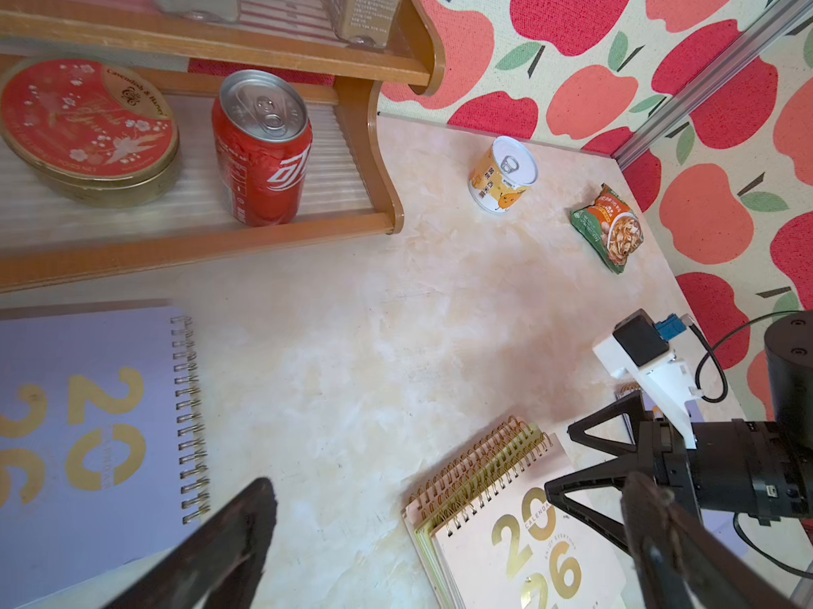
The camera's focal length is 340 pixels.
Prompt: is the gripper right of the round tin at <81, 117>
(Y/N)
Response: Y.

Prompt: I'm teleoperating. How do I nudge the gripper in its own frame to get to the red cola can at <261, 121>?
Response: Left by 0.121 m, up by 0.084 m and forward by 0.191 m.

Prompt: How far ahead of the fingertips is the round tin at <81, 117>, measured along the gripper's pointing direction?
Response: 0.210 m.

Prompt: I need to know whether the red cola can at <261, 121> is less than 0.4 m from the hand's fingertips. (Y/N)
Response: Y.

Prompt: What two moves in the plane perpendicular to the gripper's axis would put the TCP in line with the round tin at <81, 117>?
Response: Left by 0.258 m and up by 0.086 m.

